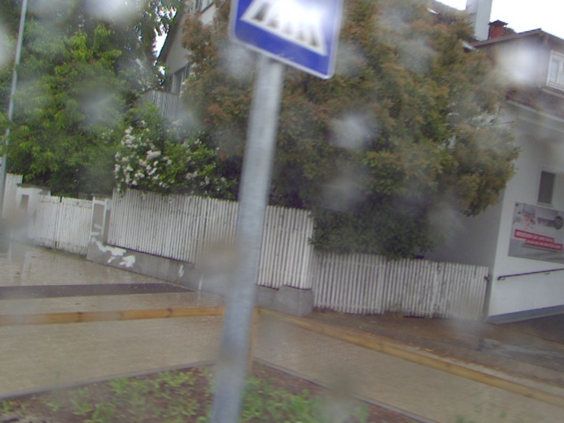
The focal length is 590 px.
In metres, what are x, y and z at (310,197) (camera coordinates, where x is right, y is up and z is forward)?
(0.45, 0.20, 9.15)

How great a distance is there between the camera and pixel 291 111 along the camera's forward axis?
8.60m

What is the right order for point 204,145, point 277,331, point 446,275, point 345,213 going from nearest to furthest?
1. point 277,331
2. point 345,213
3. point 446,275
4. point 204,145

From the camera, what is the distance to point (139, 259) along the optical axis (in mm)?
11888

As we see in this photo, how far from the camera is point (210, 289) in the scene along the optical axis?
34.5 ft

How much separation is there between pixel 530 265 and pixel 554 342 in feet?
7.04

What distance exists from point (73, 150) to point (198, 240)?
18.4 feet

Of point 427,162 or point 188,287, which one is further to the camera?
point 188,287

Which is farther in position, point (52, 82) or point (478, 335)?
point (52, 82)

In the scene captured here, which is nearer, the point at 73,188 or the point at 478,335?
the point at 478,335

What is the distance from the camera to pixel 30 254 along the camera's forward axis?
14.8 m

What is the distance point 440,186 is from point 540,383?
11.0 feet

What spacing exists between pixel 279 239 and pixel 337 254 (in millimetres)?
1061

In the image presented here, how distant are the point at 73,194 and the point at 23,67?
4.73 meters

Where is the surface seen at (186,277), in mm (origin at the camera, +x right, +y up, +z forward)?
(-1748, -1188, 10987)

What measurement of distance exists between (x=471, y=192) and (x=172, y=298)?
5151mm

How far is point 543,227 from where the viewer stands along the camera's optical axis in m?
11.6

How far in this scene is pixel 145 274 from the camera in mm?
11746

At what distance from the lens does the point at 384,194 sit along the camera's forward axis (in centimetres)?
853

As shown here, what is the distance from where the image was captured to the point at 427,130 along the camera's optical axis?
9.00 meters

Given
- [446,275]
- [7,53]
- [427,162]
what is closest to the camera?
[427,162]

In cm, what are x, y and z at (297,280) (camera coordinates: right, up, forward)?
(24, -105, 935)

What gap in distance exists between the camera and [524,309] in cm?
1152
